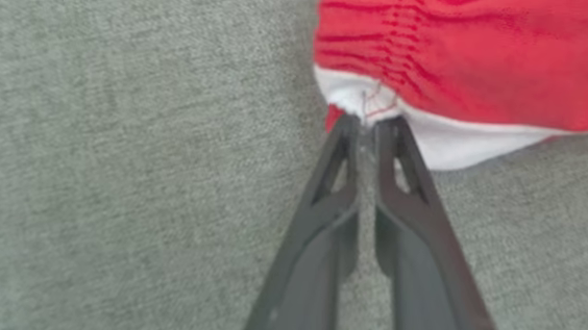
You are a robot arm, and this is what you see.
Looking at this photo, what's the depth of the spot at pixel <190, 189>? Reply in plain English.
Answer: The picture puts the spot at pixel <190, 189> at a depth of 112 mm.
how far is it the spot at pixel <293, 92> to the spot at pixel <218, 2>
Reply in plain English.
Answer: The spot at pixel <218, 2> lies at a distance from the spot at pixel <293, 92> of about 28 mm.
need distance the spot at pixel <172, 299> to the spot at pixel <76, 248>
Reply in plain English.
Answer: In the real scene, the spot at pixel <172, 299> and the spot at pixel <76, 248> are separated by 22 mm, point to point.
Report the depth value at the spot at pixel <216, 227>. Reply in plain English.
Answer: Seen from the camera, the spot at pixel <216, 227> lies at a depth of 112 mm.
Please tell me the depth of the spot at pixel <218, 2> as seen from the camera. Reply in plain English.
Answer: The estimated depth of the spot at pixel <218, 2> from the camera is 117 mm.
